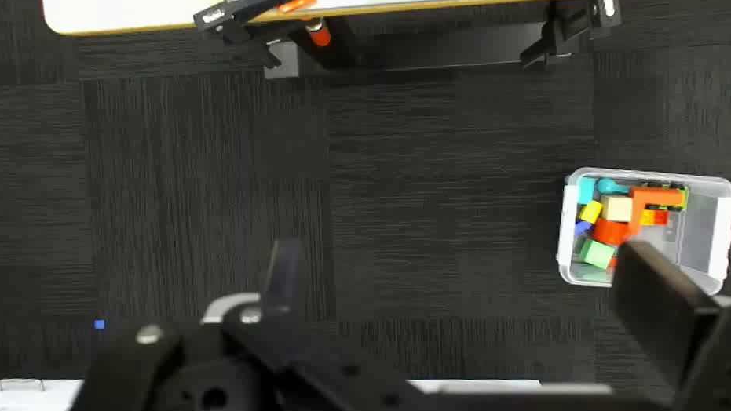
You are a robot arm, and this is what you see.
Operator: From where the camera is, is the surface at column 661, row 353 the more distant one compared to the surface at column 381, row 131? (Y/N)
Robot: N.
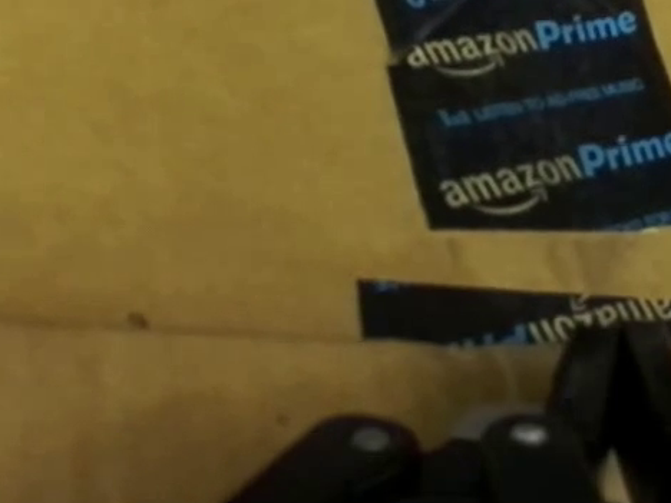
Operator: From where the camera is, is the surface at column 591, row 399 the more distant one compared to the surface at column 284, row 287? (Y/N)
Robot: N.
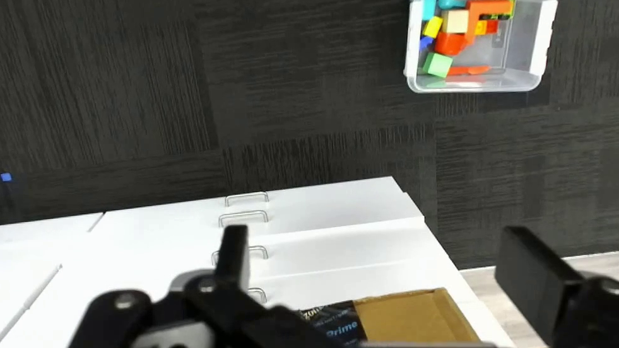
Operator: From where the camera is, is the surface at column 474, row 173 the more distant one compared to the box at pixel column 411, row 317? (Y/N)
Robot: Y.
